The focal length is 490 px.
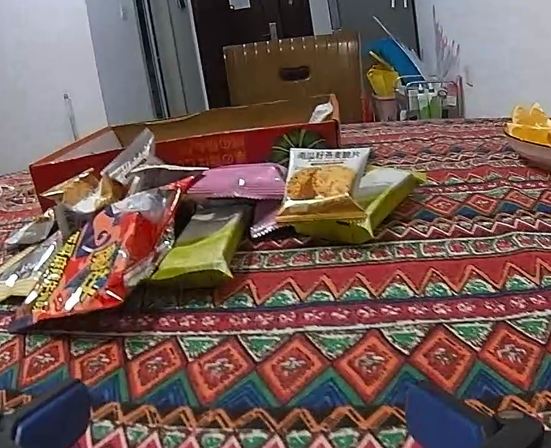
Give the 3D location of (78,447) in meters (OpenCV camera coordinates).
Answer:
(-0.086, 0.097, 0.184)

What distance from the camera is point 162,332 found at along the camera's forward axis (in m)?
0.270

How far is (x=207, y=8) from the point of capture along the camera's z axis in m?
4.638

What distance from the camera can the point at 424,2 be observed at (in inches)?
100.03

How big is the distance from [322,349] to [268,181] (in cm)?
17.0

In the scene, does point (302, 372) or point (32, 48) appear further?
point (32, 48)

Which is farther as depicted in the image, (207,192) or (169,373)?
(207,192)

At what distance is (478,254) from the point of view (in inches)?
12.12

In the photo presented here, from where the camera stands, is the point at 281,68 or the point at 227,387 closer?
the point at 227,387

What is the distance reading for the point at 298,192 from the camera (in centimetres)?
35.5

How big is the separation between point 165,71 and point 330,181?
161.69 inches

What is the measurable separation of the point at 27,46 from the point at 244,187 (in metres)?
3.096

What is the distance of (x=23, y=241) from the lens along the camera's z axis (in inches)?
17.36

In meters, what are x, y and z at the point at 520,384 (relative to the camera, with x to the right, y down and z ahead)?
(0.109, 0.068, 0.187)

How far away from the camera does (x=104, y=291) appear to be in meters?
0.268

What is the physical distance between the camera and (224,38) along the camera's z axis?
15.541 ft

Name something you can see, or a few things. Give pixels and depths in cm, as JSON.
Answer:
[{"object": "counter", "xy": [313, 320], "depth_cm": 26.1}, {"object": "green packets", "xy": [201, 255], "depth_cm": 31.4}]

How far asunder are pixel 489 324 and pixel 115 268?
0.721ft
